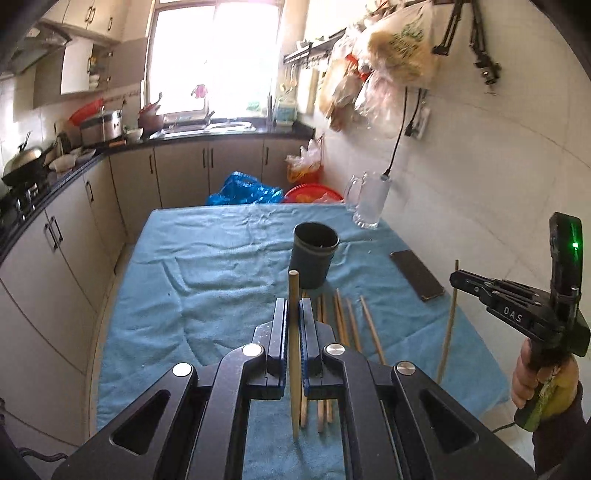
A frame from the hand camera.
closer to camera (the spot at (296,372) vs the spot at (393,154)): spot at (296,372)
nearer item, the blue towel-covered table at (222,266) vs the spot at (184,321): spot at (184,321)
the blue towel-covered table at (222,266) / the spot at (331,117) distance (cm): 97
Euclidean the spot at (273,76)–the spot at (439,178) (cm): 167
